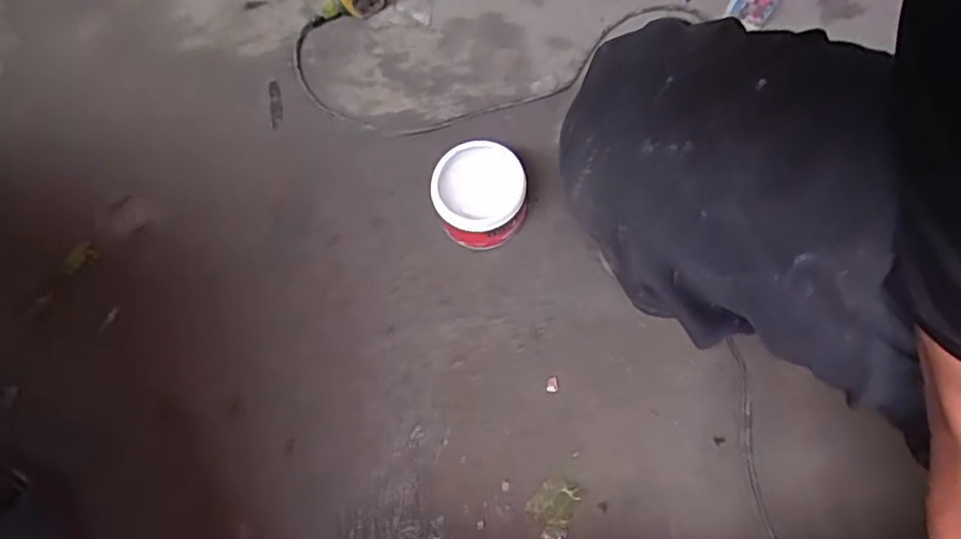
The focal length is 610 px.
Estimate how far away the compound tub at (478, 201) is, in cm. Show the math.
Endpoints: (478, 139), (478, 250)
Actual span: about 12.9 cm
Span in pixels = 250 - 139 = 111 px
Distance = focal length * actual span / span in pixels = 610 * 12.9 / 111 = 70.9 cm
